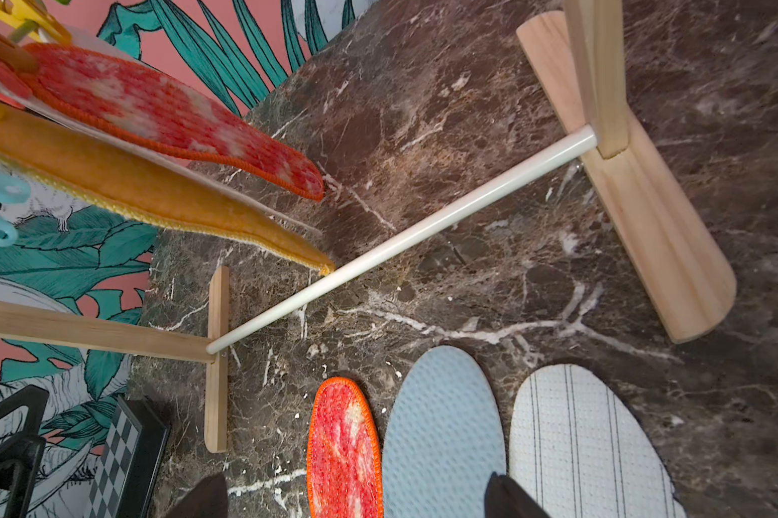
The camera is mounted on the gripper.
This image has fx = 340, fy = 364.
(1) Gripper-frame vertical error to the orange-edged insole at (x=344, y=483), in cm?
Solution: 15.1 down
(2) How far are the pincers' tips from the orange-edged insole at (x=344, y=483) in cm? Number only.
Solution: 19.0
